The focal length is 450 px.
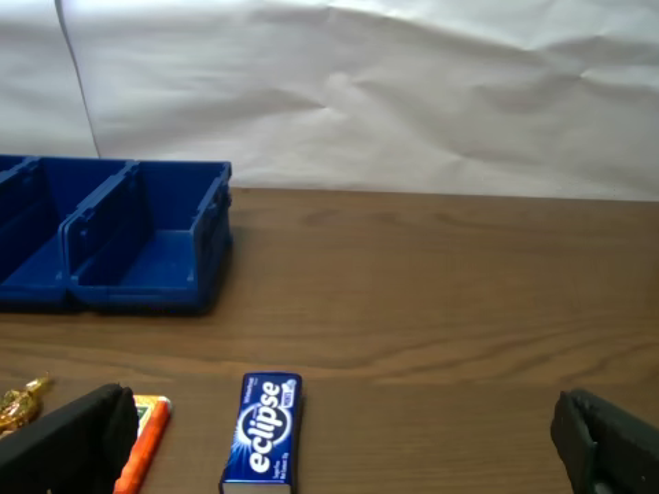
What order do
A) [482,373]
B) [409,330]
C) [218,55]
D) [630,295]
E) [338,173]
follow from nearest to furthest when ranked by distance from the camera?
[482,373], [409,330], [630,295], [218,55], [338,173]

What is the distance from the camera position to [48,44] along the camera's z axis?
51.9cm

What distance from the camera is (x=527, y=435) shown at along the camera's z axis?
0.931ft

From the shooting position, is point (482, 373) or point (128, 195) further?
point (128, 195)

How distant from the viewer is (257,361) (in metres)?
0.337

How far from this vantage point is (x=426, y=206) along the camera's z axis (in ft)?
1.925

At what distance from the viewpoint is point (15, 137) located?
0.579m

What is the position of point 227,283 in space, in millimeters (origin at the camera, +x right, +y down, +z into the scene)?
(-94, 34, 423)

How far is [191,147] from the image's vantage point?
0.581m

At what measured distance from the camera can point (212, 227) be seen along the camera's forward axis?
1.292ft

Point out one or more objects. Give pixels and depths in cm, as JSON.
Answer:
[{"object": "white sheet", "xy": [365, 95], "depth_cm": 54.5}]

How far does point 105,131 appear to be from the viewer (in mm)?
570

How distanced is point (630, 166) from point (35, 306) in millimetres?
709

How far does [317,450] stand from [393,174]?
1.333ft

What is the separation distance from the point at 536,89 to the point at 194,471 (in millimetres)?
542

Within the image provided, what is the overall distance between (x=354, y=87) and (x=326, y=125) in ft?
0.192

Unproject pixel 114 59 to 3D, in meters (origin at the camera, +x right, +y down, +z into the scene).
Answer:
(-0.245, -0.215, 0.525)

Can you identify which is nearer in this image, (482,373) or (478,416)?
(478,416)
